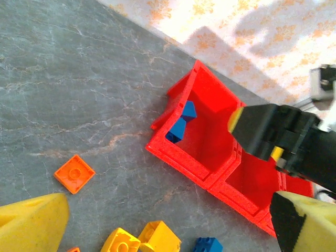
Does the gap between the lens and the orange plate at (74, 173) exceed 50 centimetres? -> No
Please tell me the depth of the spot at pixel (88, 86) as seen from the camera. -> About 30.1 centimetres
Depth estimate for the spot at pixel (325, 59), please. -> About 58.4 centimetres
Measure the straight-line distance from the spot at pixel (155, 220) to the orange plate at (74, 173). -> About 12.5 centimetres
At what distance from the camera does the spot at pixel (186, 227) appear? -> About 30.2 centimetres
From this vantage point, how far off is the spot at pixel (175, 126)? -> About 32.5 centimetres
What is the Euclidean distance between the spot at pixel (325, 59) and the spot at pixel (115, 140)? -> About 63.8 centimetres
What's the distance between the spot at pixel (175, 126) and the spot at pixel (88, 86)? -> About 14.4 centimetres
